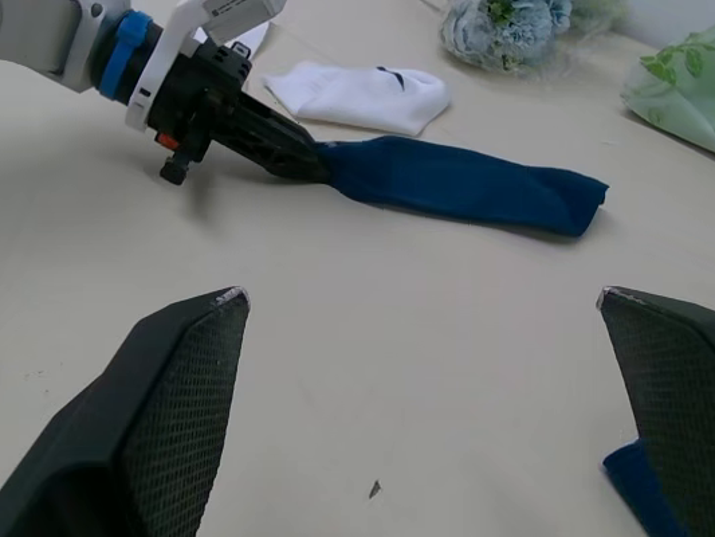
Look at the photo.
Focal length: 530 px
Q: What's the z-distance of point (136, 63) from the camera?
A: 27.8 cm
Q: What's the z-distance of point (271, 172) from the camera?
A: 32.8 cm
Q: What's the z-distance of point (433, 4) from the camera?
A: 63.4 cm
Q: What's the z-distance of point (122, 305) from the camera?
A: 24.2 cm
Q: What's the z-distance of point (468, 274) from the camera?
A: 28.5 cm
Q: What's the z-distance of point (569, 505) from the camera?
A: 19.5 cm
